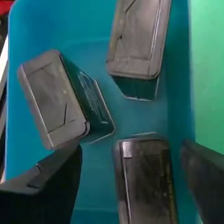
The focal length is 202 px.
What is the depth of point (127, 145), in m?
0.11
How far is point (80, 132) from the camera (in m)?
0.11
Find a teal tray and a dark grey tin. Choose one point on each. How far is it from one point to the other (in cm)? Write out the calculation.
Teal tray: at (17, 118), depth ≈ 14.6 cm
Dark grey tin: at (144, 177), depth ≈ 10.5 cm
Gap in the image plane ≈ 9.0 cm
Depth gap = 14.6 − 10.5 = 4.1 cm
Distance = √(gap in the image plane² + depth gap²) = √(9.0² + 4.1²) = 9.9 cm
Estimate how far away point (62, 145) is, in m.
0.12
